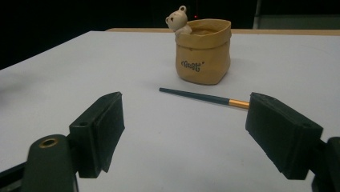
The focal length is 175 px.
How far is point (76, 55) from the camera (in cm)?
46.6
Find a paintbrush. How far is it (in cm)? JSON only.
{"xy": [196, 96], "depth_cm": 23.6}
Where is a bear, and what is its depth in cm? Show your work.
Position in the image: (177, 20)
Opposite edges: (167, 24), (187, 19)
Span in the image = √((187 - 167)² + (24 - 19)²) = 21 px
Actual span ≈ 2.8 cm
Depth = focal length × actual span / span in the image = 175 × 2.8 / 21 = 23.3 cm
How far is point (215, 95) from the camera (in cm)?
23.5
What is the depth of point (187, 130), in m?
0.195
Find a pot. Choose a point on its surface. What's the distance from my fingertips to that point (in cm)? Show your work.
Where the fingertips would meet: at (183, 109), depth ≈ 11.2 cm
Pot: at (203, 50), depth ≈ 22.6 cm
Ahead = object depth - fingertip depth = 22.6 - 11.2 = 11.4 cm
Right of the fingertips ≈ 3.5 cm
Down from the fingertips ≈ -6.8 cm
Straight-line distance = √(ahead² + right² + down²) = √(11.4² + 3.5² + (-6.8)²) = 13.7 cm
